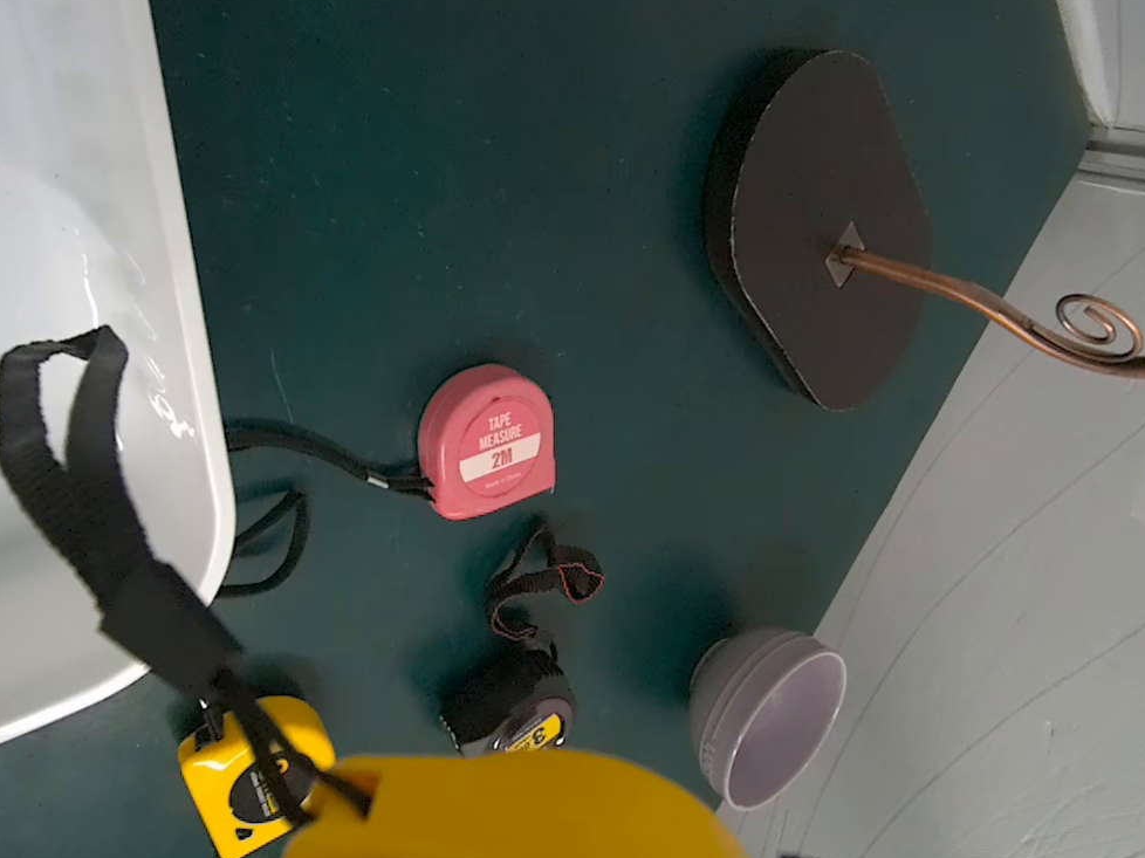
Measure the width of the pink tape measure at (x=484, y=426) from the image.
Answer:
5.9 cm
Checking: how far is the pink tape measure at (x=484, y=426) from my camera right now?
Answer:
31.6 cm
